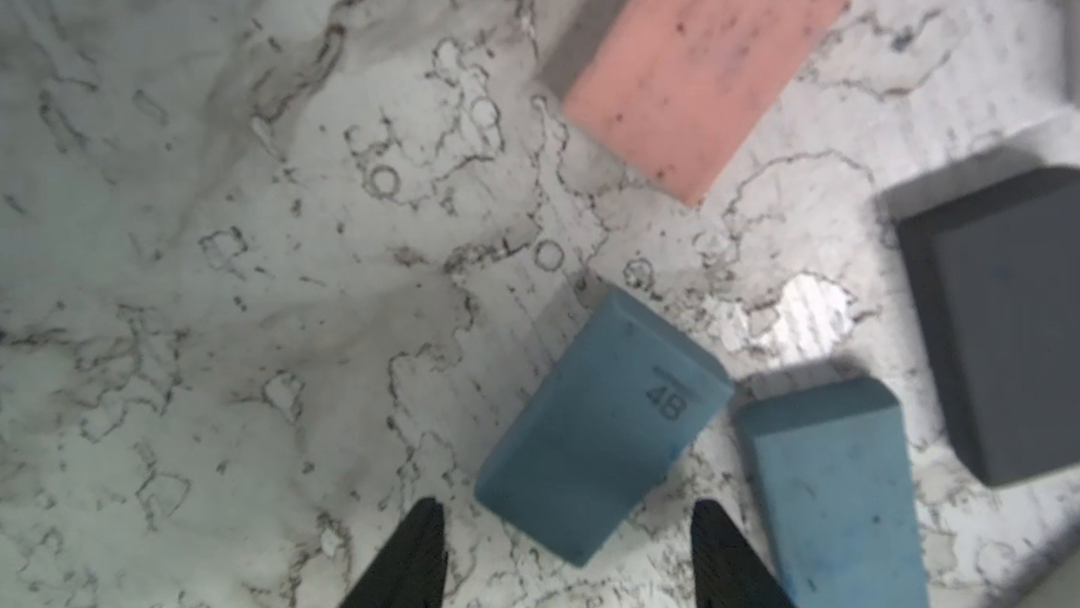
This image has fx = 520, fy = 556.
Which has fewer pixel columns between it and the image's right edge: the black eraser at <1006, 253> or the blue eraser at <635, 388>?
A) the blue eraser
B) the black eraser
B
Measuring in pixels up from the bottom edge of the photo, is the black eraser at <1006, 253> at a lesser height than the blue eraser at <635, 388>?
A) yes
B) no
B
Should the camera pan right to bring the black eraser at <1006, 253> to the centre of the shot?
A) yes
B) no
A
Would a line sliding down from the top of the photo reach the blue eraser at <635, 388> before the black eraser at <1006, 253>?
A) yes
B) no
B
